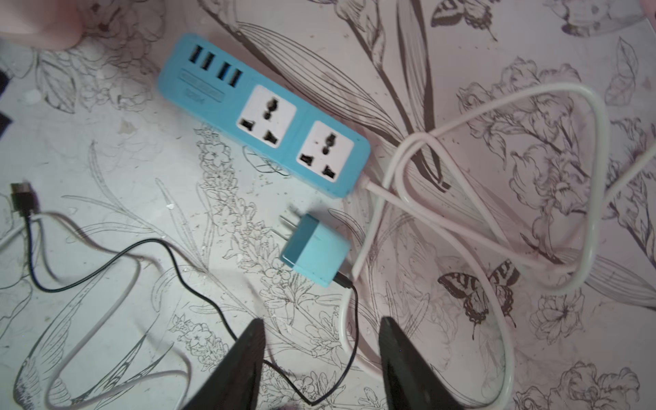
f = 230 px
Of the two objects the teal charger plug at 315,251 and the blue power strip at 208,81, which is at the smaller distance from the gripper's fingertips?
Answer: the teal charger plug
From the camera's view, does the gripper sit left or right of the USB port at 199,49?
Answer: right
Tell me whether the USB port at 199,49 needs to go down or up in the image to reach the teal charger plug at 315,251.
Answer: down
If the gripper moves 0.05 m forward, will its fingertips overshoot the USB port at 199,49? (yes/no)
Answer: no
